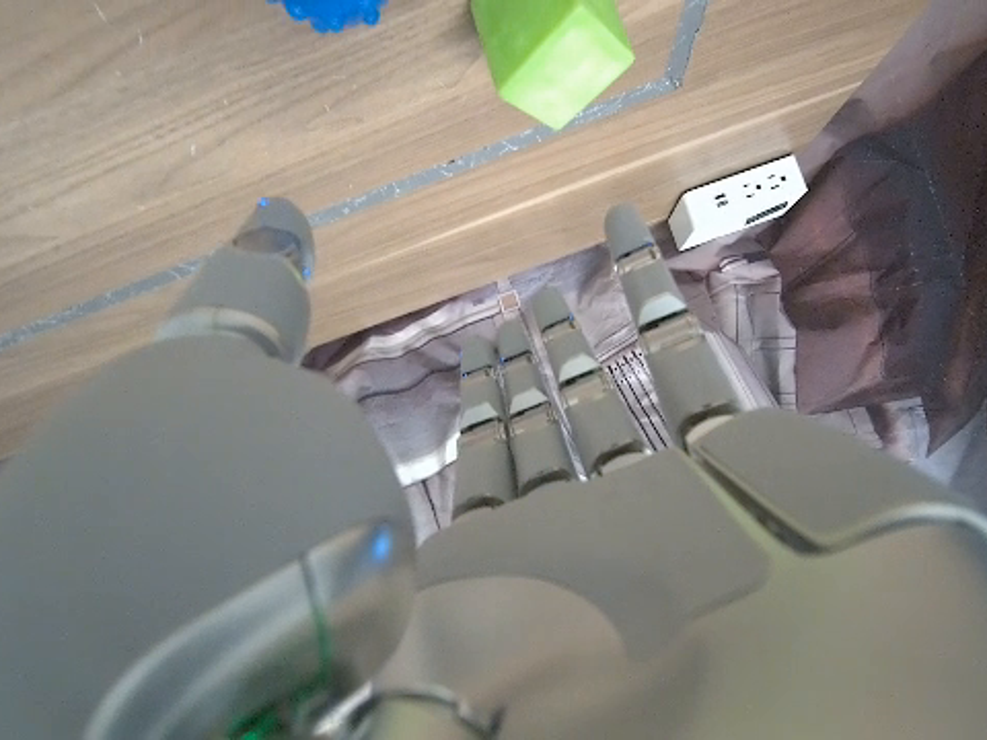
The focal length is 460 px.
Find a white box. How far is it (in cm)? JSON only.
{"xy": [741, 200], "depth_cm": 53.8}
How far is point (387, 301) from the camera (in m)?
0.569
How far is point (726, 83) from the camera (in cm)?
37.0
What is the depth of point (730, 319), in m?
0.598
